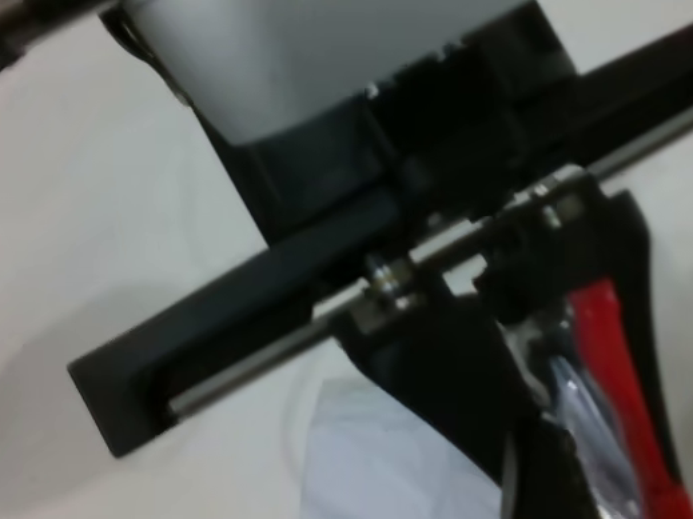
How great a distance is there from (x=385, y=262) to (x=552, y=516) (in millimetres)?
49

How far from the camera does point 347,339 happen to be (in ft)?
0.44

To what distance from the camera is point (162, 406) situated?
5.48 inches

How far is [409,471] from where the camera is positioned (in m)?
0.31

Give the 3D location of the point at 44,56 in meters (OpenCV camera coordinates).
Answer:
(-0.229, -0.155, 0.623)

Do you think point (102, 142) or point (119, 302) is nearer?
point (119, 302)

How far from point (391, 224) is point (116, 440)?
0.189ft

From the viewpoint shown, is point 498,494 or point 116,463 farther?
point 116,463

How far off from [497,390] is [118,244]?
37.4cm

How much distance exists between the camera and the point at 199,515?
0.35 m

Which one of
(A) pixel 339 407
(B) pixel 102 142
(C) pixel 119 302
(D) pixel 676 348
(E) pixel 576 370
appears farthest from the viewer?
(B) pixel 102 142

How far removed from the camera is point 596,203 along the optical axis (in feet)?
0.41

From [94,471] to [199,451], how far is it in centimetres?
6.2

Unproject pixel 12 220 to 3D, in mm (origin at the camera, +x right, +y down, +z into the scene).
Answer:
(-216, -25, 534)

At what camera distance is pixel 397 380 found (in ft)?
0.43

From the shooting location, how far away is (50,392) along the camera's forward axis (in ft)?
1.42

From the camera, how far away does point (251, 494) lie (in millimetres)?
339

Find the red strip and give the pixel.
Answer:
[632,423]
